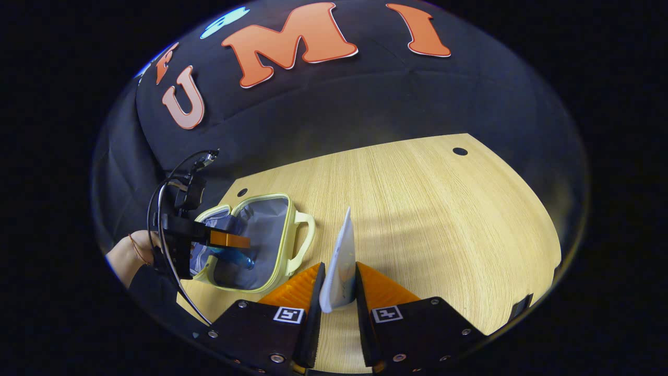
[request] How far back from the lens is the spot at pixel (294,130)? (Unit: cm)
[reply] 54.3
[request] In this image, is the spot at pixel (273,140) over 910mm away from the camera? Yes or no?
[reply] no
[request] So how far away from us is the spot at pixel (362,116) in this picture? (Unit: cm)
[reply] 50.0
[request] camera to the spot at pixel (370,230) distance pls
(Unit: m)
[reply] 0.354
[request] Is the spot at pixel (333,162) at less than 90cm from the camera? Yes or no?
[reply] yes
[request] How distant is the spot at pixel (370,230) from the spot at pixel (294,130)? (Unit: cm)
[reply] 45.0
